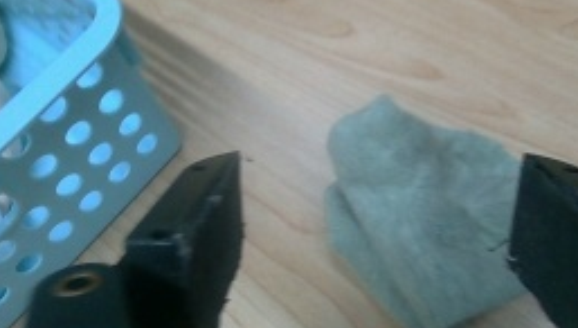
(1) How much greater is the camera distance to point x=531, y=124 than to point x=205, y=308 in millimeters?
Solution: 122
(2) How much greater is the camera distance to point x=374, y=57 than to point x=502, y=281 in millimeters?
Solution: 62
(3) How much greater is the camera distance to the folded grey-green sock near x=421, y=225 than to point x=219, y=266 in millimeters?
Solution: 92
(4) Estimate how far from the lens point x=531, y=241 is. Answer in millimeters.
Solution: 90
(5) depth of point x=421, y=176
Answer in millimeters.
Solution: 189
(6) dist the folded grey-green sock near x=421, y=225 to point x=531, y=124 in millimeters?
Solution: 71
(7) Taking depth into account, what's the distance between point x=219, y=266 and point x=531, y=241 in millimeters?
Solution: 59
